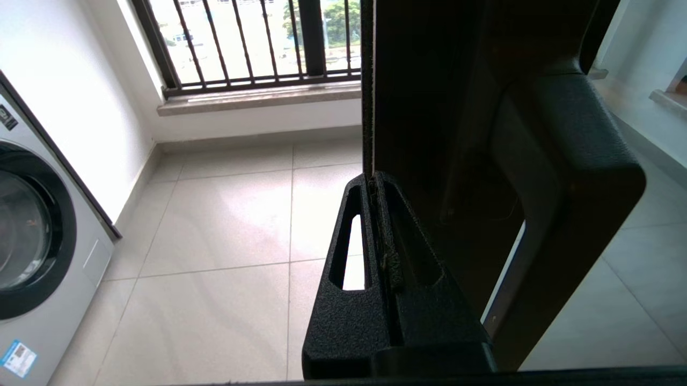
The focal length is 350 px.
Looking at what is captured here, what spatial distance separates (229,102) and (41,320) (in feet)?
3.97

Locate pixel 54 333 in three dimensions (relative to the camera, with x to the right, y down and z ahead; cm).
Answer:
(-92.6, 43.7, 108.9)

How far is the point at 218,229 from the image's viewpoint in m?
1.55

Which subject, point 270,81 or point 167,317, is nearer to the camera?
point 167,317

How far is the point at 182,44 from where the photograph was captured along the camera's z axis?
1.71 metres

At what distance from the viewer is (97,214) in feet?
4.48

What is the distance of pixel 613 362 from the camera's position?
1135mm

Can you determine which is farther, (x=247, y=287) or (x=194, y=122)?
(x=194, y=122)

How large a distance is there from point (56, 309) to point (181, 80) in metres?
1.23

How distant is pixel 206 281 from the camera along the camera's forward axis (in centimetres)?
135.8

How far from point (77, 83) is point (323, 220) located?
1.12 meters

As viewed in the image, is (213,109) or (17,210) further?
(213,109)

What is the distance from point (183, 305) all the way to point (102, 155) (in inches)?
29.36

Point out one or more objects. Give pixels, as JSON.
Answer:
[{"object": "large dark handle", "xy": [579, 160]}]

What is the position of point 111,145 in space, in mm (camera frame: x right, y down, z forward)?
(-1042, -230, 1525)

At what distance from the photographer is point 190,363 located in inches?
44.50

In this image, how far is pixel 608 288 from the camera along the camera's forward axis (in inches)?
51.98

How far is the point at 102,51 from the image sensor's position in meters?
1.50
